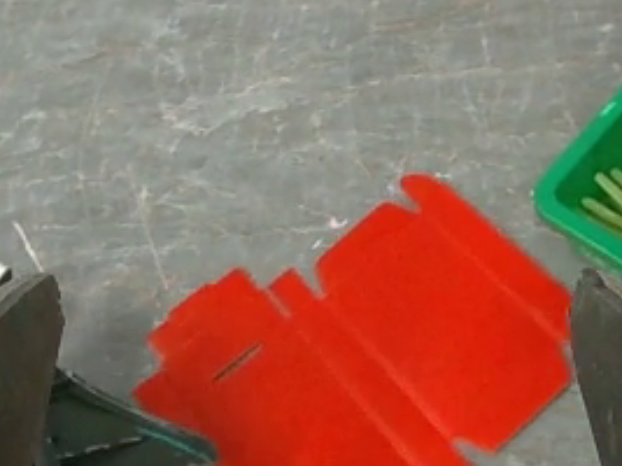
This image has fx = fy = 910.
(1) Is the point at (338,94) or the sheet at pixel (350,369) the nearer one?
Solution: sheet at pixel (350,369)
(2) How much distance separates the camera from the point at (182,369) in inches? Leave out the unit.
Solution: 22.1
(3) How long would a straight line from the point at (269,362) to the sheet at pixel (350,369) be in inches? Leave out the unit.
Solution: 2.0
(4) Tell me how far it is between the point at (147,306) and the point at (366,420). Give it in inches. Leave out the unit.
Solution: 6.6
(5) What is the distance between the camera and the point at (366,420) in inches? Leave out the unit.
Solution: 20.1
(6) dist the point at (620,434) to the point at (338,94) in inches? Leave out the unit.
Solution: 20.1
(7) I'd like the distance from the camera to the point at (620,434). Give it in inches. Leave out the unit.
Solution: 5.1
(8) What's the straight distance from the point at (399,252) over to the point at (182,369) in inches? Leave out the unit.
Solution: 5.9
